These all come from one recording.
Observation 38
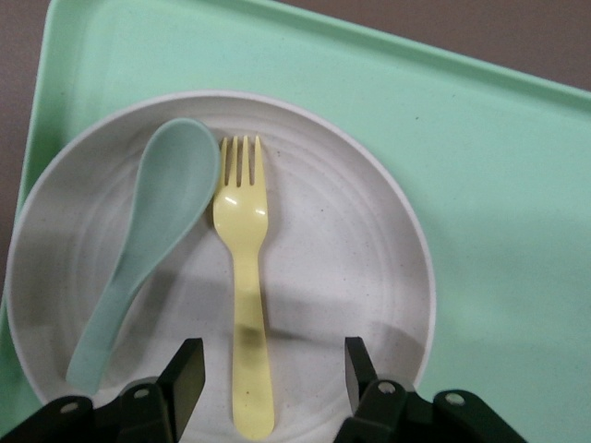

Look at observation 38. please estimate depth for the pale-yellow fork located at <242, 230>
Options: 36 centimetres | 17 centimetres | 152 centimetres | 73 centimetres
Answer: 17 centimetres
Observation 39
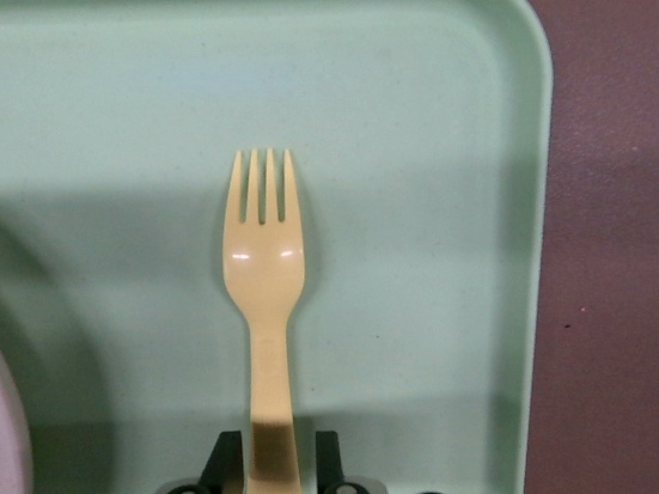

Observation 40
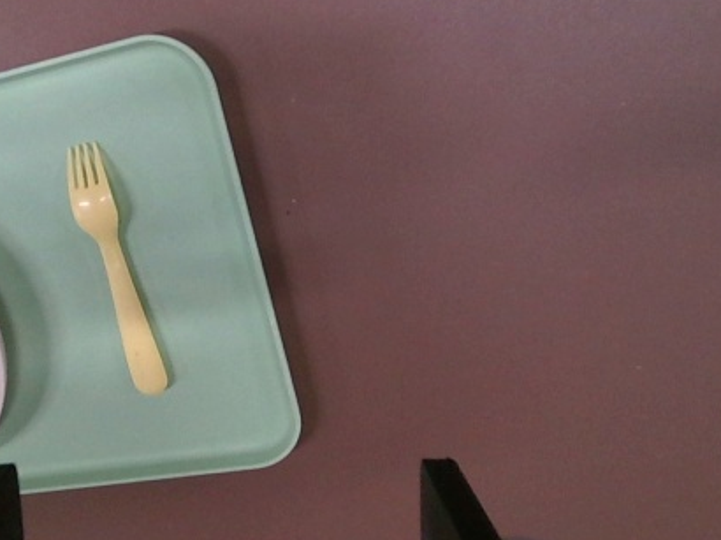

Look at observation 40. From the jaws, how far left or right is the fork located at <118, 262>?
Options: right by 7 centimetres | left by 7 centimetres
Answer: left by 7 centimetres
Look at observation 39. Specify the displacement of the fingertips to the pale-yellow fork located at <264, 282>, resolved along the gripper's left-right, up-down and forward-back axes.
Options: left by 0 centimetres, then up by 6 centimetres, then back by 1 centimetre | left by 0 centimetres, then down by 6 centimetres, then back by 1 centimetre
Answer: left by 0 centimetres, then up by 6 centimetres, then back by 1 centimetre
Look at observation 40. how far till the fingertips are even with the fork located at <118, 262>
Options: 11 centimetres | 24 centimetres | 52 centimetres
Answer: 24 centimetres
